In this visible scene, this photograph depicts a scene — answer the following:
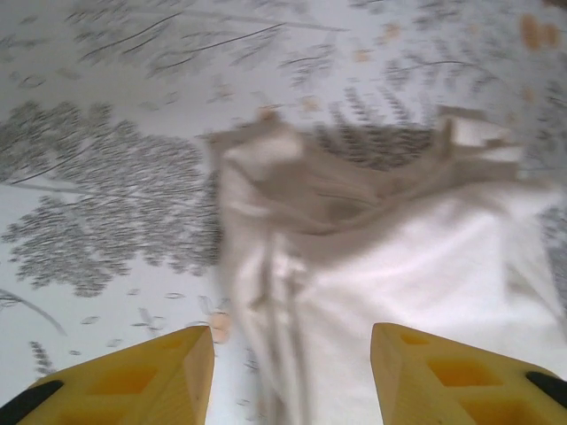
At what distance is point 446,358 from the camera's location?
0.071 metres

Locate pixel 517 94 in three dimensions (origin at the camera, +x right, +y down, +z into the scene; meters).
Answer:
(0.222, -0.114, 0.328)

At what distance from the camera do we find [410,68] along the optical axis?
263mm

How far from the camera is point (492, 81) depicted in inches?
12.22

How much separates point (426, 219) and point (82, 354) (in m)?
0.177

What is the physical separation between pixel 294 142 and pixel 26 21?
0.462 feet

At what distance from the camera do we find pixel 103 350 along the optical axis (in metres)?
0.159

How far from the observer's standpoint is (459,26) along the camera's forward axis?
0.294 metres

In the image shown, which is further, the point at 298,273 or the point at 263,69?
the point at 263,69

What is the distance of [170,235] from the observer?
17.6cm

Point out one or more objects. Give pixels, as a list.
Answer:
- cloth (399, 266)

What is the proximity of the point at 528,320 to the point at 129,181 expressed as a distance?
27.0cm

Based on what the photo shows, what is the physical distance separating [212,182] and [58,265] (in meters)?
0.081

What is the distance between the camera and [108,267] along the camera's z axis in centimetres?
16.2

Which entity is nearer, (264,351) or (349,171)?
(264,351)

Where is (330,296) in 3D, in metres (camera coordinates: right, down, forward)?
(0.023, 0.043, 0.180)

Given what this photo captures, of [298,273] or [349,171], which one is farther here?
[349,171]

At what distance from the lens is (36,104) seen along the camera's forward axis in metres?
0.153
